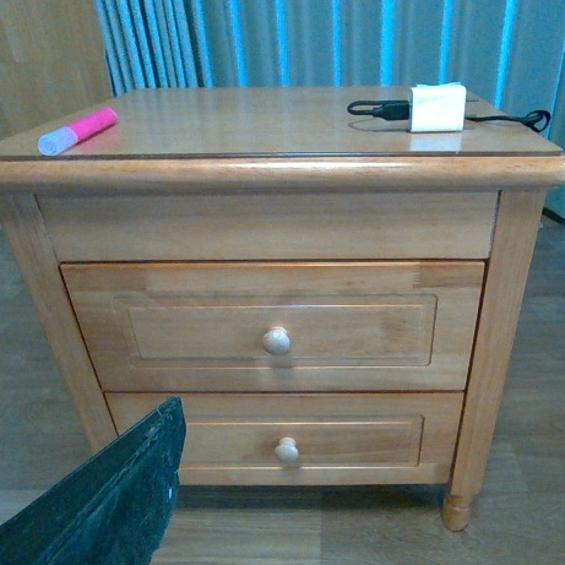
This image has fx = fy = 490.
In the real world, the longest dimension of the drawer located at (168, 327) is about 366 millimetres.
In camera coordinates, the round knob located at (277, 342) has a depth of 439 millimetres.
